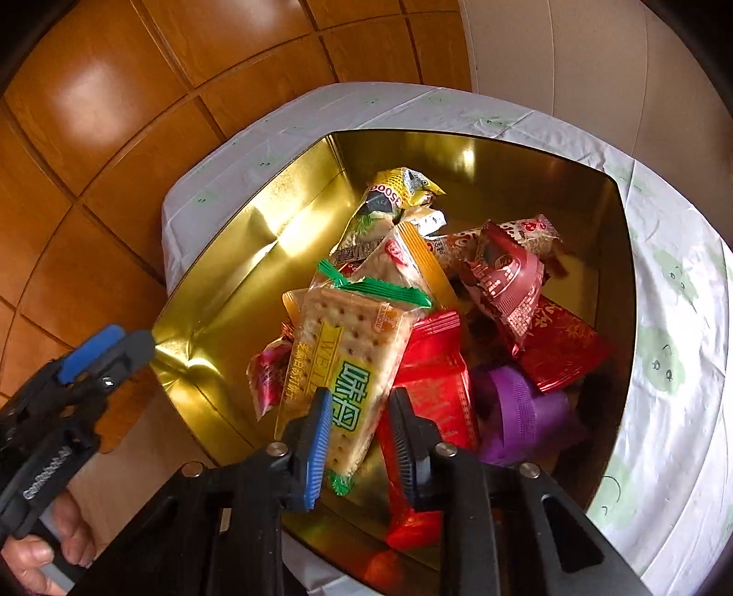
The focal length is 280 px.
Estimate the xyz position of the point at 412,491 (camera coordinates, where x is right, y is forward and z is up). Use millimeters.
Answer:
(15, 66, -47)

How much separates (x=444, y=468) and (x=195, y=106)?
2.595 ft

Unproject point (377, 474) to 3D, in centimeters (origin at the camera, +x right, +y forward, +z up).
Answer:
(0.9, 13.4, -8.2)

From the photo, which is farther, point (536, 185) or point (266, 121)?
point (266, 121)

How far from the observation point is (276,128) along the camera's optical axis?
439 mm

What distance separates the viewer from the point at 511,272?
11.8cm

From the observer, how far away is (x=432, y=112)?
1.022ft

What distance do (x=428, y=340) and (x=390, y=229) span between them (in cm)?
7.3

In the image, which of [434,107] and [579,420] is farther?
[434,107]

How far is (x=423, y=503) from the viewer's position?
64 millimetres

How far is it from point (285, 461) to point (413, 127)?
37.8 cm

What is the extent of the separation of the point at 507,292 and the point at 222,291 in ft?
0.717

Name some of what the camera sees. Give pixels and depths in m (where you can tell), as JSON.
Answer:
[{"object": "pale tablecloth", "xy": [678, 367]}, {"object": "cracker packet", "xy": [338, 362], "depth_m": 0.122}, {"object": "gold tin", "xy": [219, 294], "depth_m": 0.225}]

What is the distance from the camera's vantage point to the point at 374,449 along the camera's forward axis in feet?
0.461

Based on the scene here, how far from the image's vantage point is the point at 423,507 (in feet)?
0.211

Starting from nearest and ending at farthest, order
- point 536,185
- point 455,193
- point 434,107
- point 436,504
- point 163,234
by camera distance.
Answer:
point 436,504 → point 536,185 → point 455,193 → point 434,107 → point 163,234

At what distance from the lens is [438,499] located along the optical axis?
64 mm

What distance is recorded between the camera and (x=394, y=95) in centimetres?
38.2
